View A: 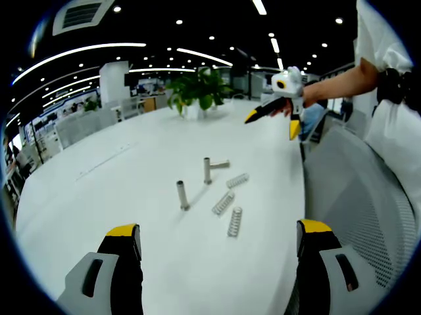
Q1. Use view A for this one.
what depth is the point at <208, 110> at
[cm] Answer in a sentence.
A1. The distance from the camera to the point at <208, 110> is 102.4 centimeters.

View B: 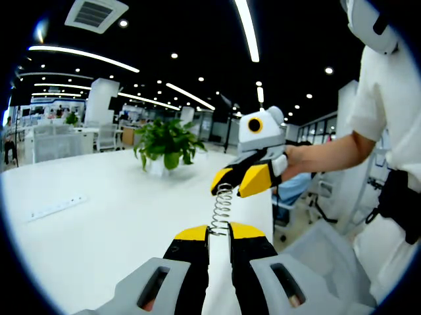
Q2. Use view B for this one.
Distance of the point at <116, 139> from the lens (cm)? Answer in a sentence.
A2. The point at <116, 139> sits 261.1 centimeters from the camera.

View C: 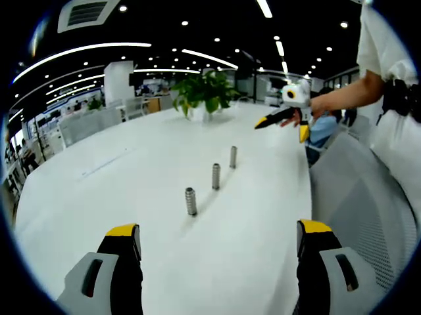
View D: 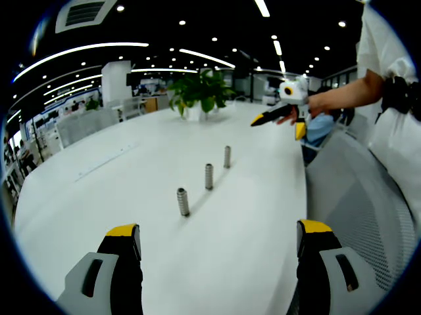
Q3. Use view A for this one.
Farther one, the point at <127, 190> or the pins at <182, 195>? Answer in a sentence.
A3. Seen from the camera, of the point at <127, 190> and the pins at <182, 195> the further one is the point at <127, 190>.

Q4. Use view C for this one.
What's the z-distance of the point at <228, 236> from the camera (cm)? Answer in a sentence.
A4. The camera is separated from the point at <228, 236> by 19.0 centimeters.

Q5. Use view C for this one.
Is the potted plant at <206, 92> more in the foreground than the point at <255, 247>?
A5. nope

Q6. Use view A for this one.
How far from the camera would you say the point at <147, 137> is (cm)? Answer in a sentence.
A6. The range from the camera to the point at <147, 137> is 54.4 centimeters.

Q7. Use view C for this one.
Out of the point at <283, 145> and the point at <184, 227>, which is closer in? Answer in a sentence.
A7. When the point at <283, 145> and the point at <184, 227> are compared by distance to the camera, the closer is the point at <184, 227>.

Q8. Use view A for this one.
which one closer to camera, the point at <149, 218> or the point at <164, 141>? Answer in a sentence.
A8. Measured from the camera, the closer of the point at <149, 218> and the point at <164, 141> is the point at <149, 218>.

